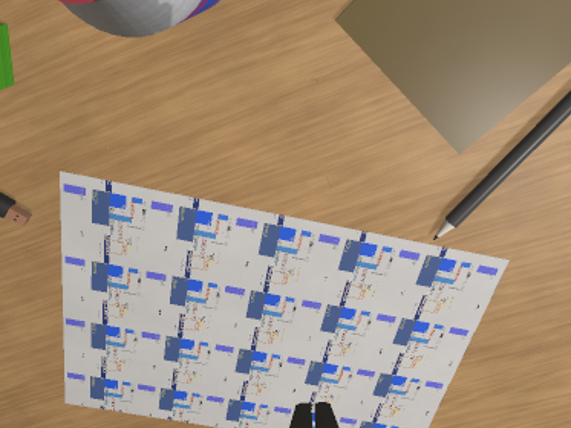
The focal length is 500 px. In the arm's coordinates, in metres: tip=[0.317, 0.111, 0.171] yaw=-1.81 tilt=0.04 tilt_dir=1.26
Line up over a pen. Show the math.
Pen: pixel (524, 149)
Going straight down, the gripper lands at: (316, 146)
Offset right in the picture ≈ 0.120 m
Offset up in the picture ≈ -0.003 m
Picture right, in the arm's axes = (cos(yaw), sin(yaw)) = (cos(-1.81), sin(-1.81)) = (-0.237, -0.972)
Picture up, in the arm's axes = (-sin(yaw), cos(yaw)) = (0.972, -0.237)
Move = offset right × picture right + offset up × picture up = 0.120 × (-0.237, -0.972) + (-0.003) × (0.972, -0.237) = (-0.031, -0.116) m
Target = tip + move = (0.317, 0.111) + (-0.031, -0.116) = (0.286, -0.005) m
Length of the move = √((-0.031)² + (-0.116)²) = 0.120 m
Already lined up (within 0.02 m)? 0.120 ≥ 0.02, so no
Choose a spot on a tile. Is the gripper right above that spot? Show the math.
Tile: pixel (478, 20)
Going straight down, the gripper lands at: (316, 146)
Offset right in the picture ≈ 0.086 m
Offset up in the picture ≈ 0.067 m
Picture right, in the arm's axes = (cos(yaw), sin(yaw)) = (cos(-1.81), sin(-1.81)) = (-0.237, -0.972)
Picture up, in the arm's axes = (-sin(yaw), cos(yaw)) = (0.972, -0.237)
Move = offset right × picture right + offset up × picture up = 0.086 × (-0.237, -0.972) + 0.067 × (0.972, -0.237) = (0.045, -0.099) m
Target = tip + move = (0.317, 0.111) + (0.045, -0.099) = (0.362, 0.012) m
Length of the move = √(0.045² + (-0.099)²) = 0.109 m
Lined up (within 0.02 m)? 0.109 ≥ 0.02, so no
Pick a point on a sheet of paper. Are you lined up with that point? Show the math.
Sheet of paper: pixel (259, 315)
Going straight down, the gripper lands at: (316, 146)
Offset right in the picture ≈ -0.045 m
Offset up in the picture ≈ -0.128 m
Picture right, in the arm's axes = (cos(yaw), sin(yaw)) = (cos(-1.81), sin(-1.81)) = (-0.237, -0.972)
Picture up, in the arm's axes = (-sin(yaw), cos(yaw)) = (0.972, -0.237)
Move = offset right × picture right + offset up × picture up = -0.045 × (-0.237, -0.972) + (-0.128) × (0.972, -0.237) = (-0.114, 0.074) m
Target = tip + move = (0.317, 0.111) + (-0.114, 0.074) = (0.203, 0.185) m
Length of the move = √((-0.114)² + 0.074²) = 0.136 m
Lined up (within 0.02 m)? 0.136 ≥ 0.02, so no
